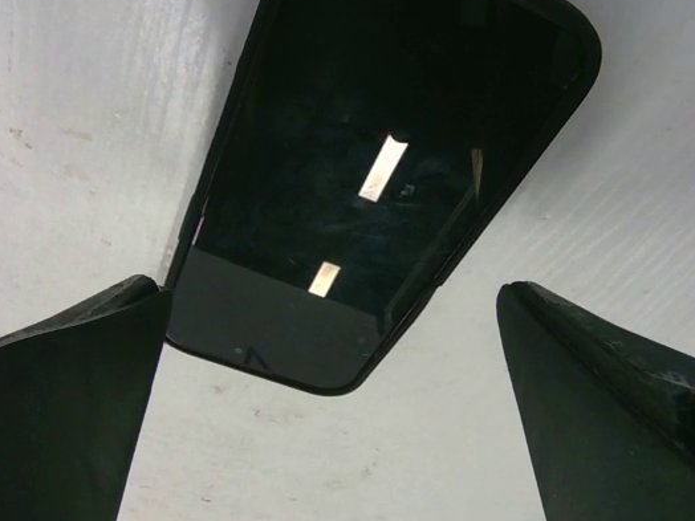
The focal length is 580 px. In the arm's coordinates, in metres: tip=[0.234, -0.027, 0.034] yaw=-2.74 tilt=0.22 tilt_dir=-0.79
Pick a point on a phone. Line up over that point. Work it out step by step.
Phone: at (418, 66)
Where the gripper would land: (337, 230)
Offset right in the picture ~ 0.019 m
Offset up in the picture ~ 0.050 m
Picture right, in the arm's axes = (cos(yaw), sin(yaw)) = (cos(-2.74), sin(-2.74)) = (-0.920, -0.391)
Picture up, in the arm's axes = (-sin(yaw), cos(yaw)) = (0.391, -0.920)
Move = offset right * picture right + offset up * picture up = 0.019 * (-0.920, -0.391) + 0.050 * (0.391, -0.920) = (0.002, -0.053) m
New position = tip + move = (0.234, -0.027) + (0.002, -0.053) = (0.236, -0.080) m
Length of the move = sqrt(0.002**2 + (-0.053)**2) = 0.053 m
Lined up before moving (within 0.02 m)? 0.053 >= 0.02, so no
